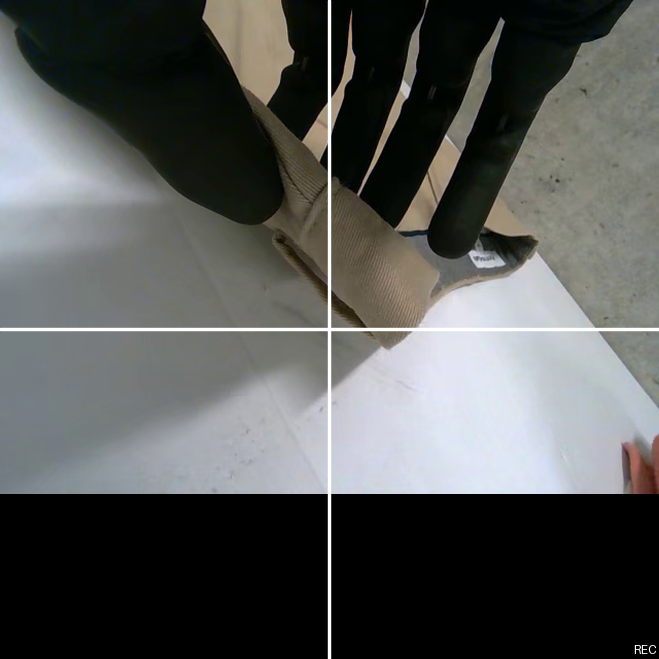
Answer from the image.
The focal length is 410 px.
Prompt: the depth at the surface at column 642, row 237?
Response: Around 493mm

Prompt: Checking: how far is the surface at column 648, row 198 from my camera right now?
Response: Around 485mm

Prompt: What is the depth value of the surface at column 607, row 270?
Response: Around 521mm

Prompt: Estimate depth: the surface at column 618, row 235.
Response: Around 507mm

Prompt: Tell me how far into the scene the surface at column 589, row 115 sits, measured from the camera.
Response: Around 509mm

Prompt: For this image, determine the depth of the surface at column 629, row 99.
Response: Around 484mm

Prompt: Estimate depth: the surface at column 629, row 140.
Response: Around 489mm

